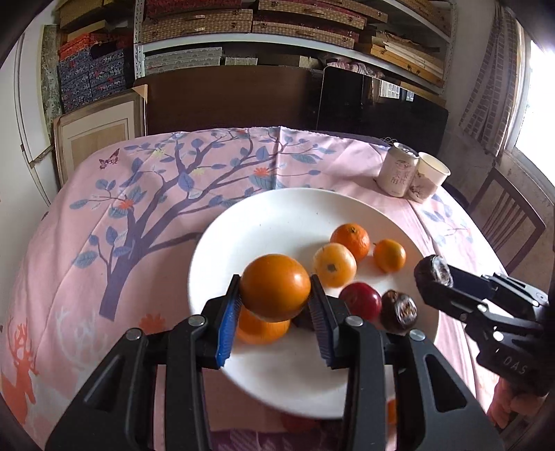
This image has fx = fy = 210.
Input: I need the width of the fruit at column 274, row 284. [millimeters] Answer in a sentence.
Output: A gripper closing on the fruit at column 274, row 284 needs an opening of about 34 millimeters.
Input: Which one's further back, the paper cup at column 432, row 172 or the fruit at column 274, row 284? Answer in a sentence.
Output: Of the two, the paper cup at column 432, row 172 and the fruit at column 274, row 284, the farther is the paper cup.
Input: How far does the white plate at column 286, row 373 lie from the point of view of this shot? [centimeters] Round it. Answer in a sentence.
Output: The distance between the lens and the white plate at column 286, row 373 is 14 centimeters.
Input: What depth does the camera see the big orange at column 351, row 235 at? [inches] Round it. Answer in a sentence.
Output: Measured from the camera, the big orange at column 351, row 235 is 8 inches away.
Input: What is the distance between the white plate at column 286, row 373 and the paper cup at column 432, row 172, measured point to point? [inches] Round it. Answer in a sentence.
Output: The straight-line distance between the white plate at column 286, row 373 and the paper cup at column 432, row 172 is 15 inches.
